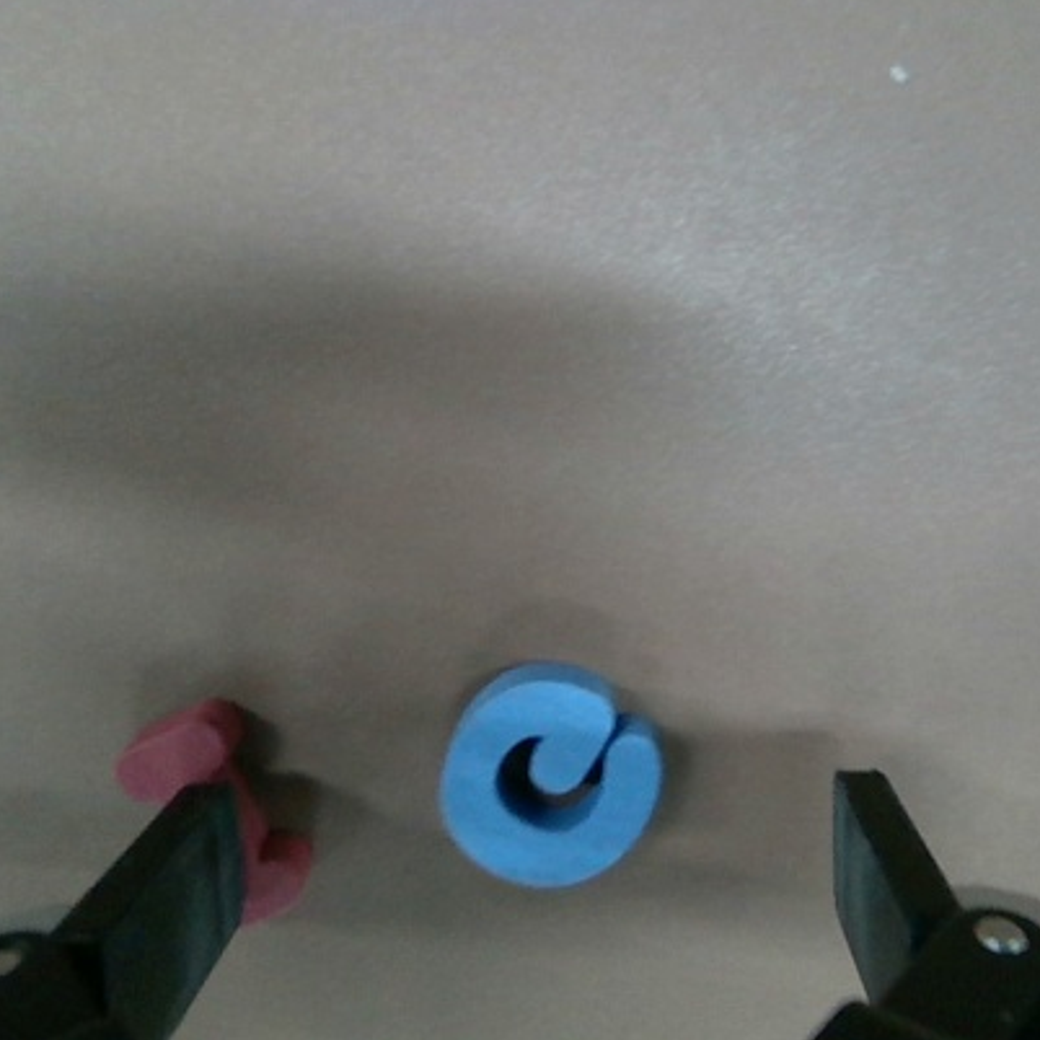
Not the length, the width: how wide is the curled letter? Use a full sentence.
The real width of the curled letter is roughly 0.032m.

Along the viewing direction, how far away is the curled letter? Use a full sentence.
The z-distance from the camera to the curled letter is 0.144m.

